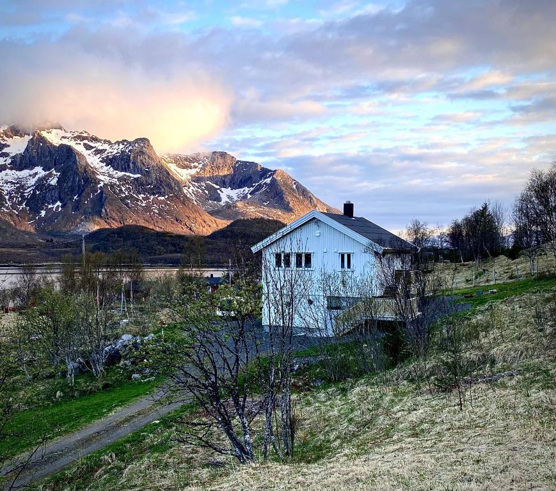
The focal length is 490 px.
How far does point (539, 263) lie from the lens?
39.5 m

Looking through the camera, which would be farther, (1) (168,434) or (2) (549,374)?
(1) (168,434)

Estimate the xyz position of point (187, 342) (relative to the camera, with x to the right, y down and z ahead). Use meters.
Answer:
(-1.87, 2.01, 10.17)

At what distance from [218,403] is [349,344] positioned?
994cm

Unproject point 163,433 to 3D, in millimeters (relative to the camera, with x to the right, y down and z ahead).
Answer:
(-3523, 5776, 15125)

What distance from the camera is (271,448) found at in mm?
12312

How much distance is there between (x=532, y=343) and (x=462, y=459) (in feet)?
25.6

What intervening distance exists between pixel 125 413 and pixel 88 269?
39954 mm

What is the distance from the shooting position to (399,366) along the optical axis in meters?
16.9

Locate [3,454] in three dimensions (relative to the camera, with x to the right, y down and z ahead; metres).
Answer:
(-8.67, 6.62, 15.54)

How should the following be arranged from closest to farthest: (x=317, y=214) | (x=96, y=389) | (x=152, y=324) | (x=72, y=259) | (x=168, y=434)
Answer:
1. (x=168, y=434)
2. (x=96, y=389)
3. (x=317, y=214)
4. (x=152, y=324)
5. (x=72, y=259)

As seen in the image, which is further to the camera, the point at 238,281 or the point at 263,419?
the point at 263,419

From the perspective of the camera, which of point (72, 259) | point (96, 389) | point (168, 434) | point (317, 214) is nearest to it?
point (168, 434)

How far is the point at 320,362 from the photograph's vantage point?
63.9ft

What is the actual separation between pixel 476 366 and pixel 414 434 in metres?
4.85

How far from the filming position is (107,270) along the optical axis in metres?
66.1

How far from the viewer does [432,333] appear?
1775cm

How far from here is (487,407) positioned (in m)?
11.0

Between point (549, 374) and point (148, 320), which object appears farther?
point (148, 320)

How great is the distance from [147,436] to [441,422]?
9047mm

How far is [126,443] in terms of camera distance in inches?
587

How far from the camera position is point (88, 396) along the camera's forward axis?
73.5 feet

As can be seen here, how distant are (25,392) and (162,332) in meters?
8.60
